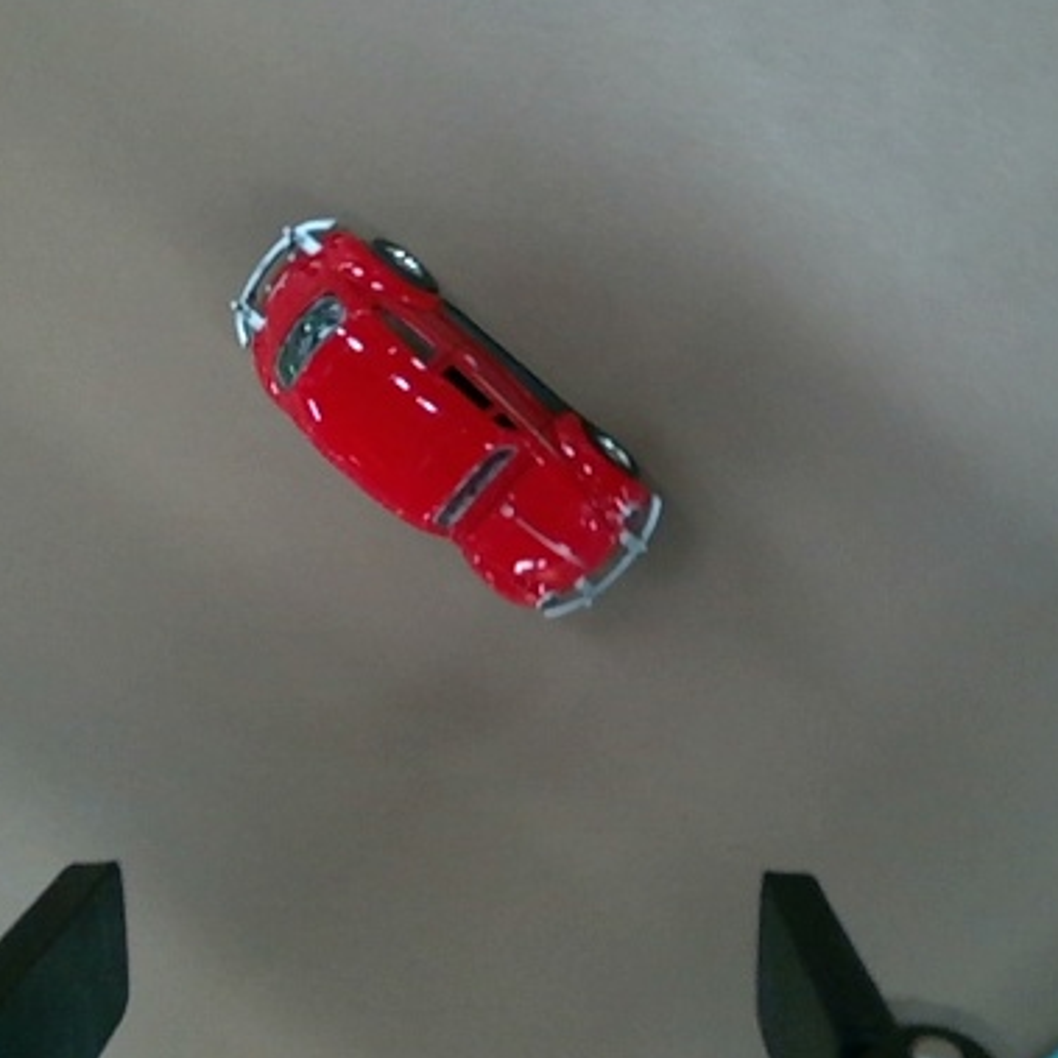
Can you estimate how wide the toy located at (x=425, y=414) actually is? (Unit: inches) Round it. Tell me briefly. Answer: For the toy located at (x=425, y=414), the width is 2 in.
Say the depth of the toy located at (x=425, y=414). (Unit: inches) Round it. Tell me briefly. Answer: In this image, the depth of the toy located at (x=425, y=414) is roughly 10 in.
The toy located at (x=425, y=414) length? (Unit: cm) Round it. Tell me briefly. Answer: The overall length of the toy located at (x=425, y=414) works out to 12 cm.
